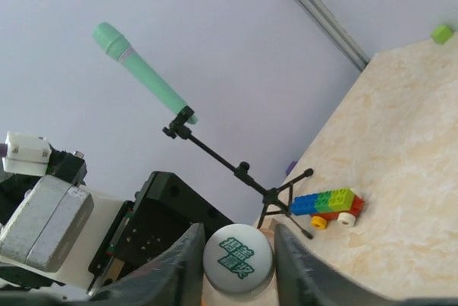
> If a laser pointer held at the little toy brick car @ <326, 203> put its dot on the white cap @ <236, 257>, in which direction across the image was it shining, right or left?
left
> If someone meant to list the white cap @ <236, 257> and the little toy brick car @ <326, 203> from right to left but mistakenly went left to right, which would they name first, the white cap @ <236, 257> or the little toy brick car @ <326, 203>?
the white cap
